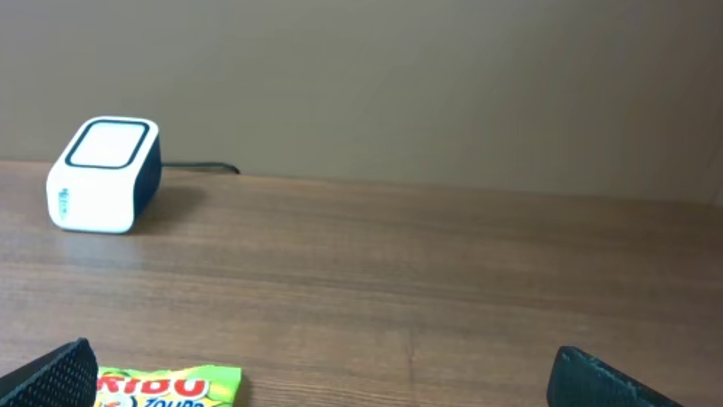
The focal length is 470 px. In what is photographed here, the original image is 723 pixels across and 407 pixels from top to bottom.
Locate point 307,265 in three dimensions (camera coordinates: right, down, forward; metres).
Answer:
(-0.052, 0.060, 0.454)

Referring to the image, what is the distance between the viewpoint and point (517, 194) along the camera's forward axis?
658 mm

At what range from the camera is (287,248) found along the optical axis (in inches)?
18.80

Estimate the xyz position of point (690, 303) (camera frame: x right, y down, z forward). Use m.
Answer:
(0.303, 0.092, 0.459)

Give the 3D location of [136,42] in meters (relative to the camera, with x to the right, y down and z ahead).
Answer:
(-0.278, -0.199, 0.555)

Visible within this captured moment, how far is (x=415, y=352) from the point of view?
36.2 cm

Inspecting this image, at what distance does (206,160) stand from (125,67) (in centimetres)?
15.5

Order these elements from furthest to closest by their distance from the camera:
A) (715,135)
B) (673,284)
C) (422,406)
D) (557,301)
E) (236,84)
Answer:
(715,135) > (236,84) > (673,284) > (557,301) > (422,406)

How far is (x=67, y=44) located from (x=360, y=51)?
36.5 centimetres

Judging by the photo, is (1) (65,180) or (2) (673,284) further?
(2) (673,284)

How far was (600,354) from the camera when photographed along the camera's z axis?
382mm

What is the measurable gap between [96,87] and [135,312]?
0.355 m

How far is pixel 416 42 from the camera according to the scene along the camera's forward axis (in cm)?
57.5

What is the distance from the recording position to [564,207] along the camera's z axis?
2.072 feet

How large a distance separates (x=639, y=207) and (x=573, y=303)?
290 millimetres

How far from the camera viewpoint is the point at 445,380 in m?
0.340

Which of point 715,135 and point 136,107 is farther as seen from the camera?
point 715,135

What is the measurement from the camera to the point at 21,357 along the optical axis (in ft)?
1.024

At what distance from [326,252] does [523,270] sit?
7.78 inches

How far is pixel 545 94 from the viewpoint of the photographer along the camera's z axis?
61.2 cm

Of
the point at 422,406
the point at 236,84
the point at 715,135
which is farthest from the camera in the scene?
the point at 715,135

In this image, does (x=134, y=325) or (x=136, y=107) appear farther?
(x=136, y=107)

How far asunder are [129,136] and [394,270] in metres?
0.320
